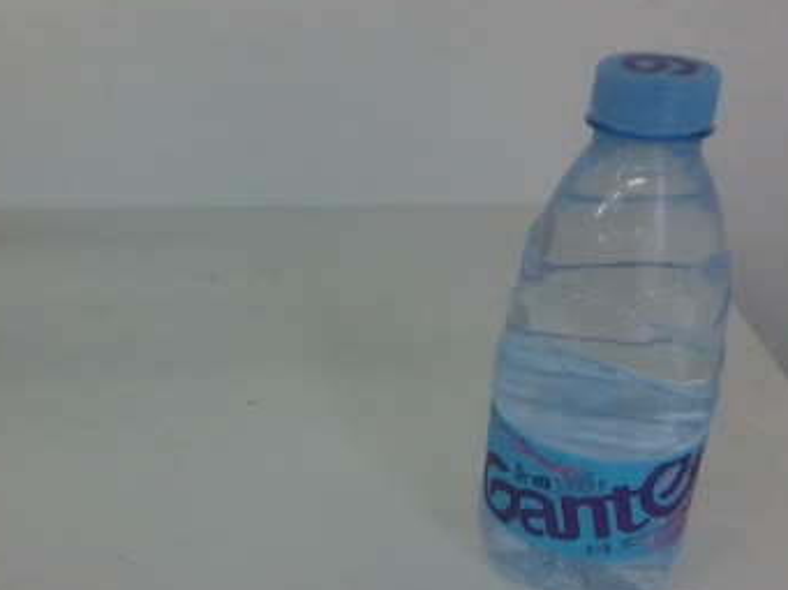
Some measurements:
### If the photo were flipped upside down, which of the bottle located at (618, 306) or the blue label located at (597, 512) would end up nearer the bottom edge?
the bottle

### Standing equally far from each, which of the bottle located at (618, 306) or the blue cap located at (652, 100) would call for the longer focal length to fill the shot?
the blue cap

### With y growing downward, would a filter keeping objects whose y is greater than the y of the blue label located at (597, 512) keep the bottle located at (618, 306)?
no

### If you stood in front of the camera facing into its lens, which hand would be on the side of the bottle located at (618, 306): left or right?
left

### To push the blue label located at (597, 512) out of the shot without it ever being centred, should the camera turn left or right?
left

